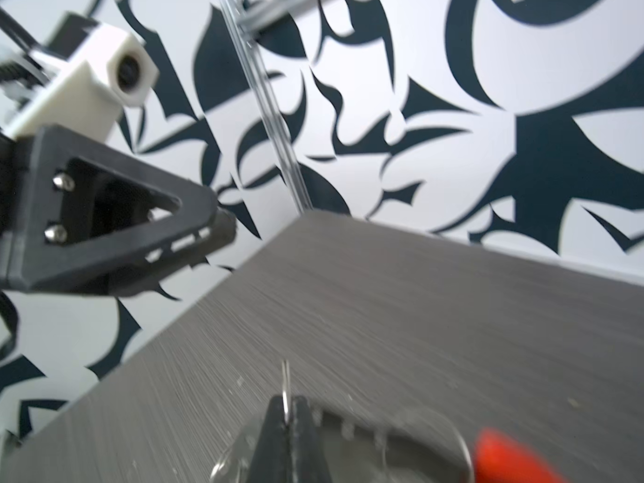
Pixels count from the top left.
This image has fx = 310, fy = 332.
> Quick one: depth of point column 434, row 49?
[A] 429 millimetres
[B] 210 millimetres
A
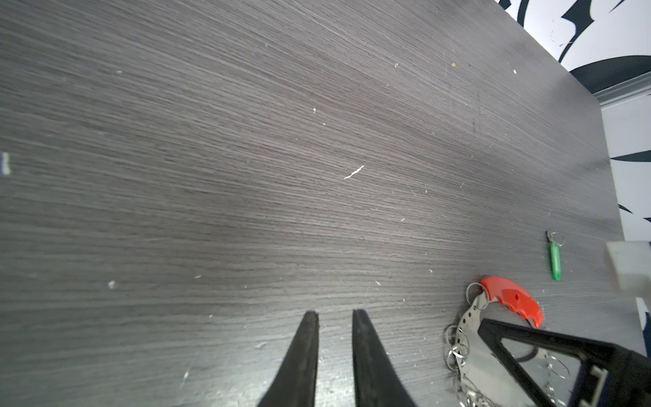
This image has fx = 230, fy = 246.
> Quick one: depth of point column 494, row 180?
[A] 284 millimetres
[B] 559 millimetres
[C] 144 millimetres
A
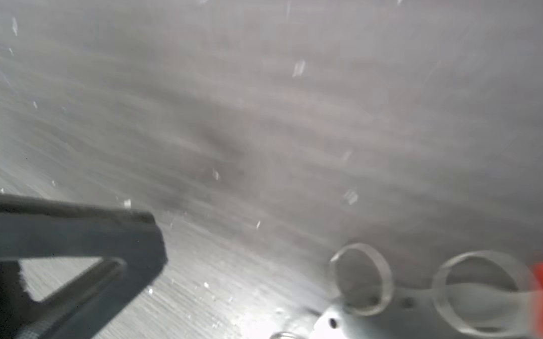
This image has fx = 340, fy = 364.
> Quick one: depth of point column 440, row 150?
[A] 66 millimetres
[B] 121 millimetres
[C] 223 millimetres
B
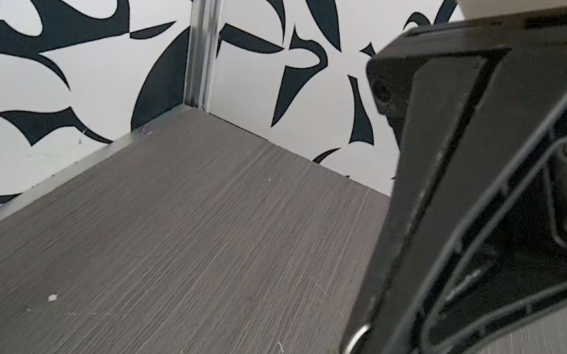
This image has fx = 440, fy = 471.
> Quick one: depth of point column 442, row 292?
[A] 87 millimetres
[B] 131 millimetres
A
